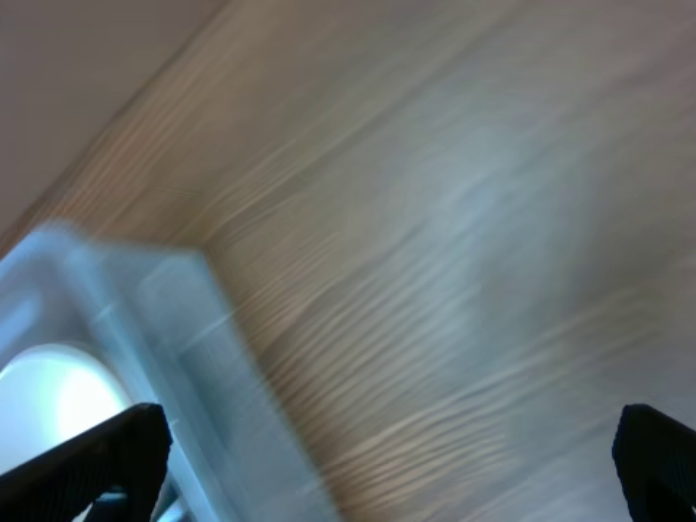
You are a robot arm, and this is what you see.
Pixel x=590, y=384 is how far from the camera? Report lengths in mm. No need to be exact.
315 mm
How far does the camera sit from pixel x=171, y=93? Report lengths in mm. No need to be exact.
438 mm
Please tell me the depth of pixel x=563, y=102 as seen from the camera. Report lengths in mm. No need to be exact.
313 mm
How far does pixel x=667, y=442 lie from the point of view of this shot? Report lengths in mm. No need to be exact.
73 mm
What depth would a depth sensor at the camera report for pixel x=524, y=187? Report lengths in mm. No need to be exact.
326 mm
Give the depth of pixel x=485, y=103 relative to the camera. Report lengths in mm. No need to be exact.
334 mm
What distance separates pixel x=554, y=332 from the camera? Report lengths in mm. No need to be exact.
323 mm
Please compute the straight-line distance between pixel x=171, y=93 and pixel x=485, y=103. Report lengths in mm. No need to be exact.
282 mm
